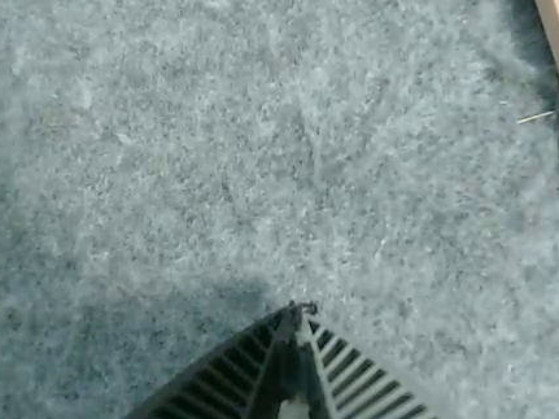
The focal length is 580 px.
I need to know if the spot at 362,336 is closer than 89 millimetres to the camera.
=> No
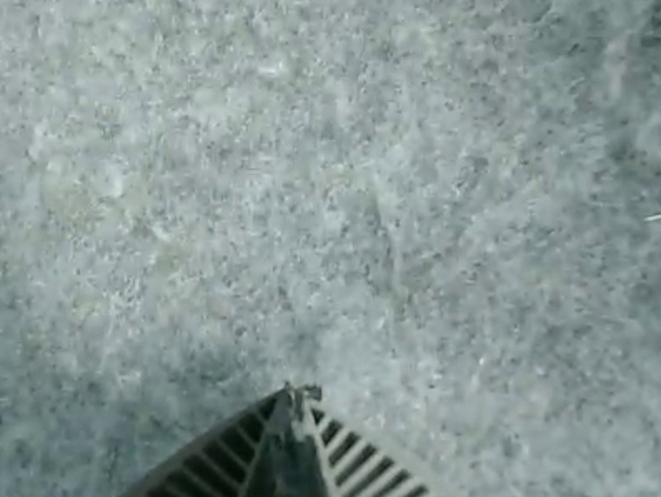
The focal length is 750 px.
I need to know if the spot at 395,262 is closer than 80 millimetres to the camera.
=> No
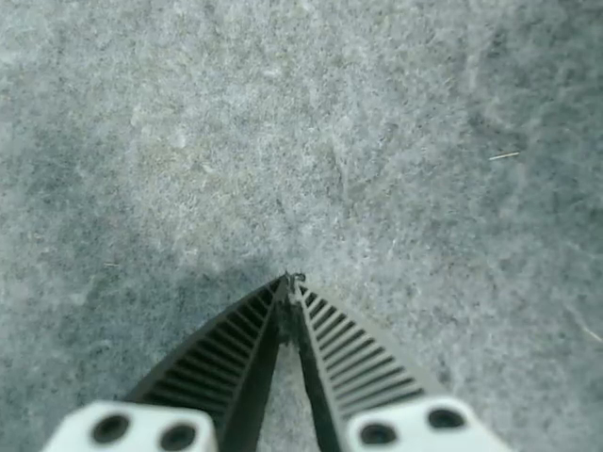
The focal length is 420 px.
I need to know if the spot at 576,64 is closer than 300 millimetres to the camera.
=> Yes
